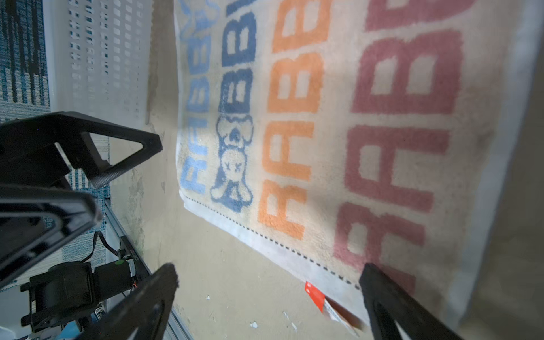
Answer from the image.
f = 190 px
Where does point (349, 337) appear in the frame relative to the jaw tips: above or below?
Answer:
Below.
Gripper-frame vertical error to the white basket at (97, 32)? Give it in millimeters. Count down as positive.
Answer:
-121
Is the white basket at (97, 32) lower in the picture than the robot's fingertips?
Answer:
No.
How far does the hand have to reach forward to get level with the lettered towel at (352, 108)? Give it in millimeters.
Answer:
51
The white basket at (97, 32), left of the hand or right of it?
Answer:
left
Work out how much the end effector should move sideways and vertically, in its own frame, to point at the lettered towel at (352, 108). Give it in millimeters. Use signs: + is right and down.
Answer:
[50, -66]
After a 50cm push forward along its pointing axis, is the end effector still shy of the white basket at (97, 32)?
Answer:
No.
